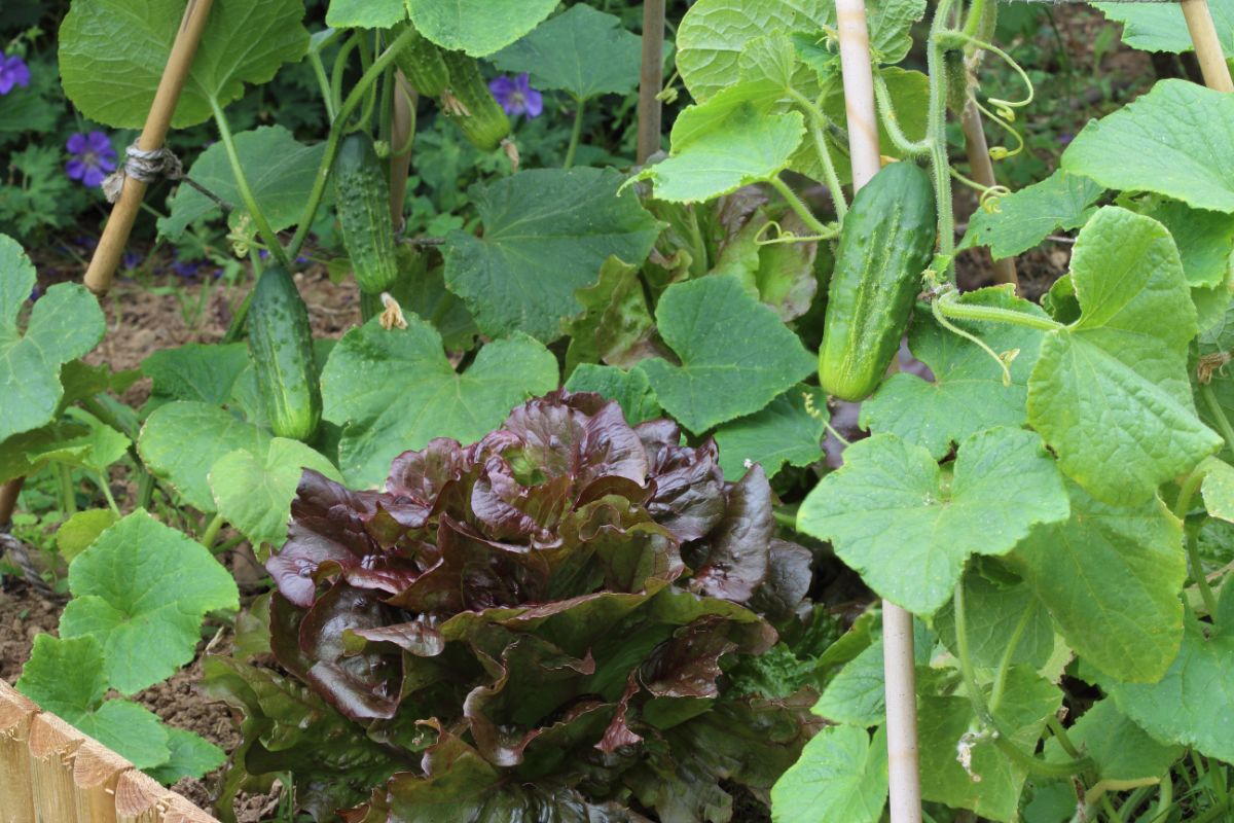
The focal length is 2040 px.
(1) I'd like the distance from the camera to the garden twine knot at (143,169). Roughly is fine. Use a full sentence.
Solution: The garden twine knot at (143,169) sits 1.4 meters from the camera.
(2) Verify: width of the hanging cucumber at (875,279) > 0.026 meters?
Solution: yes
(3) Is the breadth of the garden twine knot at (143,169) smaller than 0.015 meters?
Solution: no
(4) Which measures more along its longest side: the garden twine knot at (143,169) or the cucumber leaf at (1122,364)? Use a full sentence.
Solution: By real-world size, the winner out of the garden twine knot at (143,169) and the cucumber leaf at (1122,364) is the cucumber leaf.
